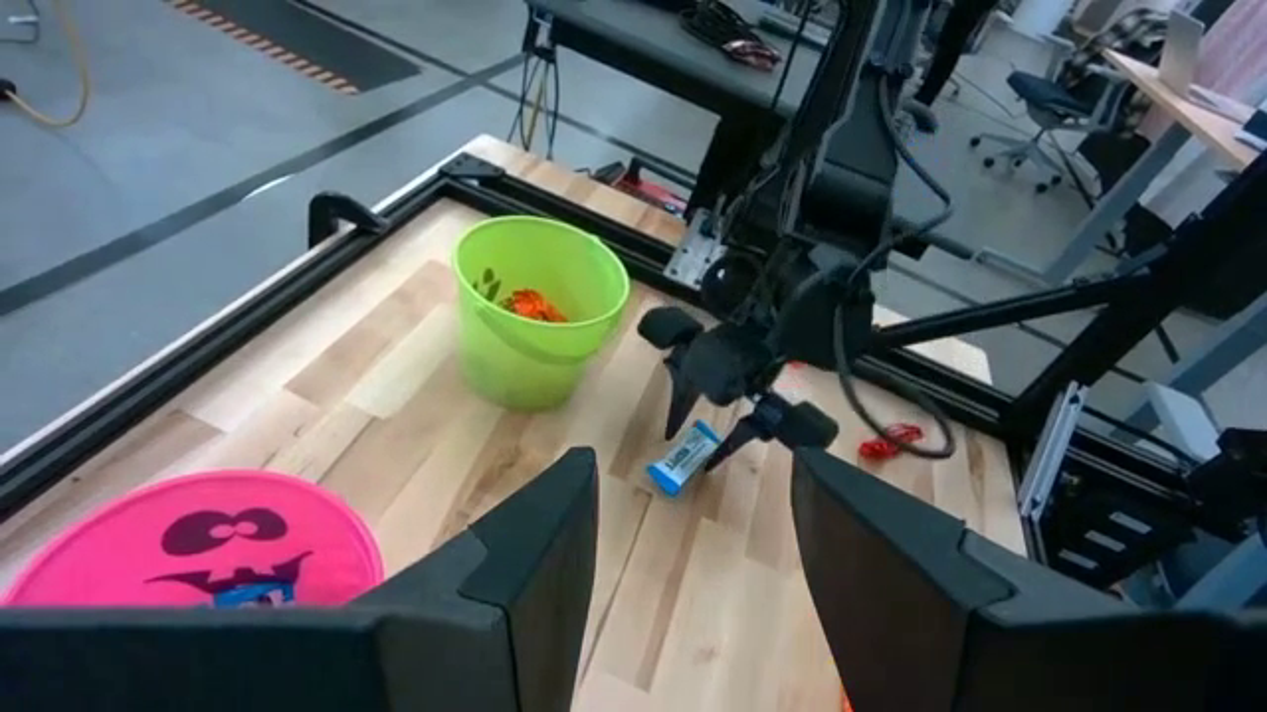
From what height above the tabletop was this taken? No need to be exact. It's 43 cm up.
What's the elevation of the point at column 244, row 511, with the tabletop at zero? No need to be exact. Its height is 9 cm.
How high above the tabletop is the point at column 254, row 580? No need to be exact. Its height is 3 cm.
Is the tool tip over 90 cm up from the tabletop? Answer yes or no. no
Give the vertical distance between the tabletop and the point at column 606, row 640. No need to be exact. It's 0 cm up.
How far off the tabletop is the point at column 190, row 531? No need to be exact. It's 8 cm up.
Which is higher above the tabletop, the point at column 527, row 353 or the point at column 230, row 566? It's the point at column 527, row 353.
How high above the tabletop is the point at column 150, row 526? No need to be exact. It's 10 cm up.
